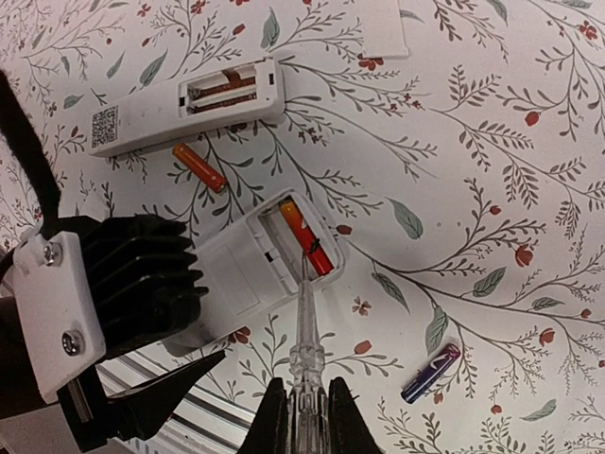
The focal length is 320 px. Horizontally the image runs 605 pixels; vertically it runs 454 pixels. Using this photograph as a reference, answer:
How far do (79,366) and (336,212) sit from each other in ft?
0.472

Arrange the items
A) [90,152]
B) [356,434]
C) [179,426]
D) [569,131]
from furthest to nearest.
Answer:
1. [179,426]
2. [90,152]
3. [569,131]
4. [356,434]

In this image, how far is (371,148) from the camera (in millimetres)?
172

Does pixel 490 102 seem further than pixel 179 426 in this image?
No

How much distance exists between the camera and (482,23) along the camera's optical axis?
0.150 m

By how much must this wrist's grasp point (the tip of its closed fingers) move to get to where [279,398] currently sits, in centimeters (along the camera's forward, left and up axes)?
(-1.9, 0.8, 0.8)

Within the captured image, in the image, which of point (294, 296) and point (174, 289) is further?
point (294, 296)

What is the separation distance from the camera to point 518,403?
6.17 inches

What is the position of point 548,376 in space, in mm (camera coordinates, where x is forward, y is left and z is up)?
(151, -159, -98)

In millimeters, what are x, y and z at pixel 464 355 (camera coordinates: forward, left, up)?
(165, -95, -77)

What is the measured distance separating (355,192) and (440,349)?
0.342ft

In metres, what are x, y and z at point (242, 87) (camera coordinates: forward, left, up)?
(0.176, 0.036, 0.081)

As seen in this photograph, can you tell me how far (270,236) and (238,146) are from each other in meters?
0.060

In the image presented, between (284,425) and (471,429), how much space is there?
17.5cm

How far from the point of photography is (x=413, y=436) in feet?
0.571

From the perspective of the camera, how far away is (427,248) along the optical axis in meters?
0.168

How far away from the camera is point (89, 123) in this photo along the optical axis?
194 millimetres

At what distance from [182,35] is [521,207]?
0.250 m

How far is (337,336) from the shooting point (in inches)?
7.19

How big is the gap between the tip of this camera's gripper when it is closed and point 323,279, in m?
0.084

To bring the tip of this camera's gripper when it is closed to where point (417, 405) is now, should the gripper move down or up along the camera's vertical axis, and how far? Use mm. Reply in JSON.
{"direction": "down", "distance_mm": 60}

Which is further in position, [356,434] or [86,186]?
[86,186]

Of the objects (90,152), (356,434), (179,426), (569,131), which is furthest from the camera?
(179,426)

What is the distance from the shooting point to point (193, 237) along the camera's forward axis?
200 millimetres

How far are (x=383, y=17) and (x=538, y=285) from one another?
0.605 feet

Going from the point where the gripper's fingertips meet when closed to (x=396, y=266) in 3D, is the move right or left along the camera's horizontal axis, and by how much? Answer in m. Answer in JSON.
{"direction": "right", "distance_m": 0.050}

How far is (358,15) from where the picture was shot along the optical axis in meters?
0.168
